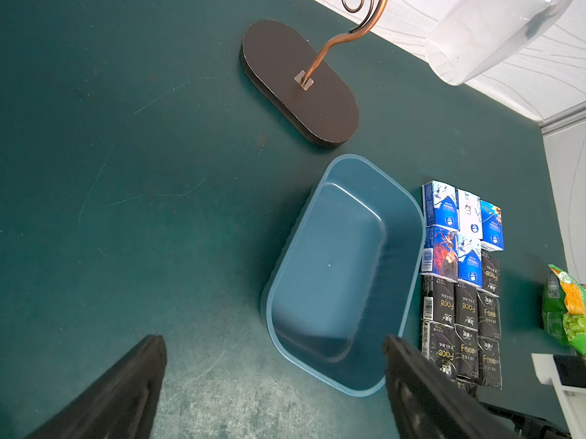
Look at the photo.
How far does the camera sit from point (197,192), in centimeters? 30 cm.
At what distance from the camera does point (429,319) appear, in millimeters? 381 mm.
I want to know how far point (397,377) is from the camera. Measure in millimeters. 92 mm.
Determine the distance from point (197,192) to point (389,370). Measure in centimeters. 27 cm.
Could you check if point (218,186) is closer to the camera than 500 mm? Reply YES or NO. YES.
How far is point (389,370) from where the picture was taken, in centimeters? 10 cm.
